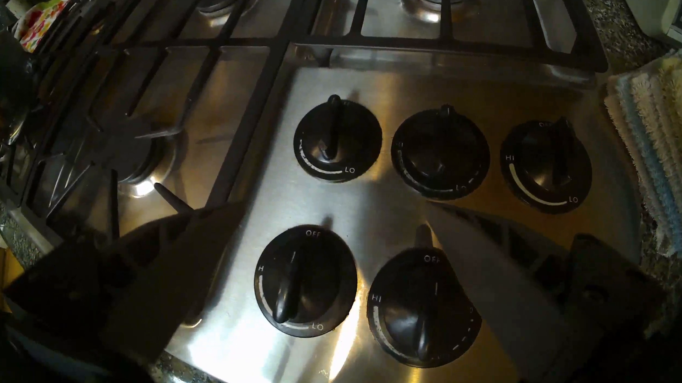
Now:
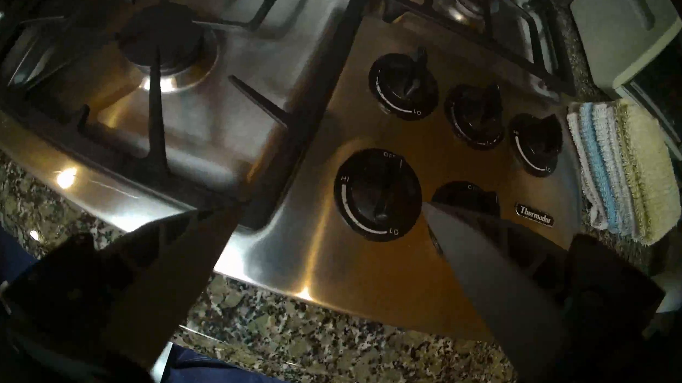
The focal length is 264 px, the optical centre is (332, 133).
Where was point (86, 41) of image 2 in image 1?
[76, 173]
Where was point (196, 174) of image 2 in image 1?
hidden
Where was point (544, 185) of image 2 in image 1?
[567, 224]
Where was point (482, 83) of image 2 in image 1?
[452, 100]
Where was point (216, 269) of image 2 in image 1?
[169, 351]
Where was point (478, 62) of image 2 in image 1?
[444, 72]
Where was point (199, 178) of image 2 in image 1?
hidden
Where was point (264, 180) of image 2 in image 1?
hidden
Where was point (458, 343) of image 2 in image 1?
out of view
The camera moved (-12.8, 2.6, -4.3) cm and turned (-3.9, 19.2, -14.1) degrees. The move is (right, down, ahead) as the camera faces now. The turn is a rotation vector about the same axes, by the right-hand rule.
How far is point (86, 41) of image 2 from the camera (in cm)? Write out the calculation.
Same point in image 1: (76, 173)
Lens distortion: too large to triangulate
Depth: about 16.8 cm
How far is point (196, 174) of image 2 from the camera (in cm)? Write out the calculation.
Same point in image 1: hidden, so can't triangulate
Depth: about 19.2 cm
